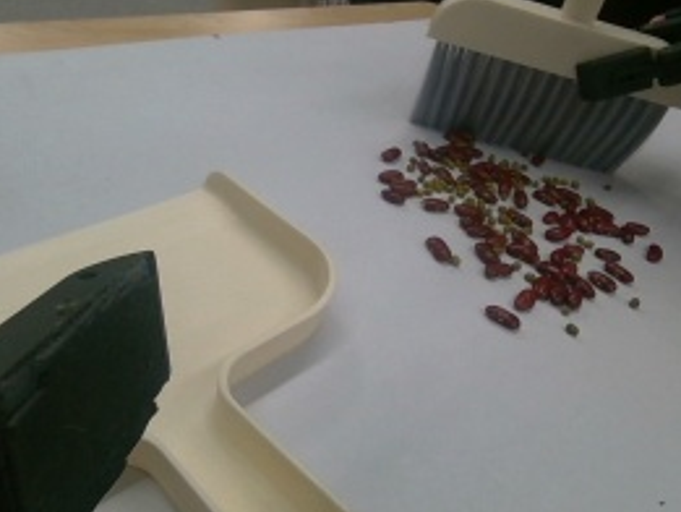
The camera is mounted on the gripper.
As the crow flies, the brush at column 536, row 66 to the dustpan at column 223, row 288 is 22.6 centimeters.
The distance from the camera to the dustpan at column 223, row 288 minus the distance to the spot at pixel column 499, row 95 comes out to -12.5 centimeters.
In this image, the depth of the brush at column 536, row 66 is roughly 32.6 centimeters.
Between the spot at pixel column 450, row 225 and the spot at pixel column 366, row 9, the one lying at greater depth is the spot at pixel column 366, row 9.
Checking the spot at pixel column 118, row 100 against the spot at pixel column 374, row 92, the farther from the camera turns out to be the spot at pixel column 374, row 92.
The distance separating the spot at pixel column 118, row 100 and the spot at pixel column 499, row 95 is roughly 23.0 centimeters.
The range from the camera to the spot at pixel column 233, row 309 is 21.9 centimeters.
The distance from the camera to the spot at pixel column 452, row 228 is 29.6 centimeters.
